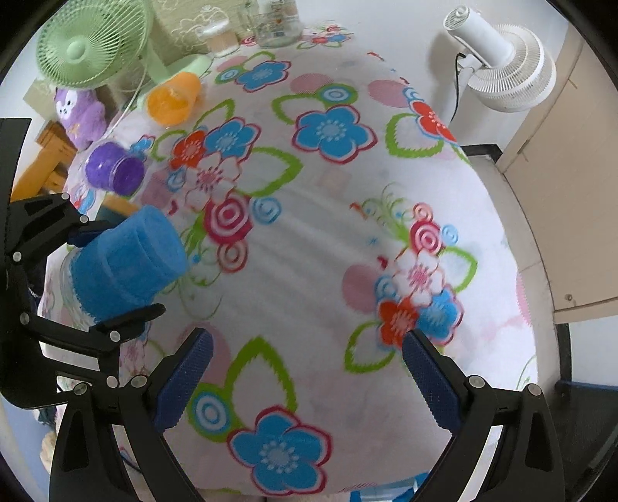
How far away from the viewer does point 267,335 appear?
171 millimetres

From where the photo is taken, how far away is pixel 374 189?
0.186m

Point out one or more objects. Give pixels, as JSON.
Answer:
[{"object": "white fan", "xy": [498, 58]}, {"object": "green fan", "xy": [93, 43]}]

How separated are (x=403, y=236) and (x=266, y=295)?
0.377ft

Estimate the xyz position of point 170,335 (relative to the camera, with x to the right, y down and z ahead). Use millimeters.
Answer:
(-124, 65, 183)

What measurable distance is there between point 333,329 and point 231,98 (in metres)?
0.310

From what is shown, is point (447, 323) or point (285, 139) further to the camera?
point (285, 139)

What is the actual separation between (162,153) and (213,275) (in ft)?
0.662

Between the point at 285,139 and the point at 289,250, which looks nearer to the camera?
the point at 289,250

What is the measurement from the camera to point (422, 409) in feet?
0.453

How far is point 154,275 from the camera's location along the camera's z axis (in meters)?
0.120

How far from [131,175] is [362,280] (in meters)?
0.290

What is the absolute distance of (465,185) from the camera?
0.175 m

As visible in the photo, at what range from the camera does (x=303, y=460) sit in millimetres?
140

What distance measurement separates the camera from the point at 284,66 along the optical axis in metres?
0.258

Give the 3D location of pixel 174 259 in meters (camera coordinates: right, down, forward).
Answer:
(-0.083, -0.003, 0.133)

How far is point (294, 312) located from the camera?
172mm

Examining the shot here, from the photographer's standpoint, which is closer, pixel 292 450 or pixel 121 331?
pixel 121 331
